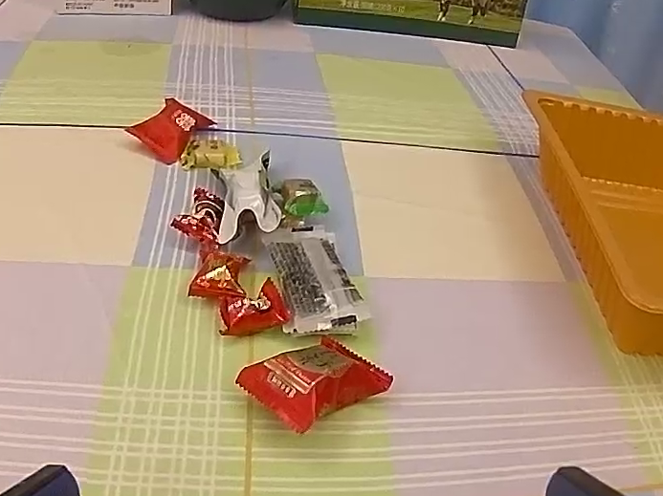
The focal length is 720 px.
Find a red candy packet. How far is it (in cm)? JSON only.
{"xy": [308, 381], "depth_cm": 34.3}
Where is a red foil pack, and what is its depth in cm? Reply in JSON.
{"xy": [165, 132], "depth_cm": 52.9}
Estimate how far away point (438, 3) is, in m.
0.77
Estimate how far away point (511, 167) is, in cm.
59.2
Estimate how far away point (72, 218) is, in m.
0.46
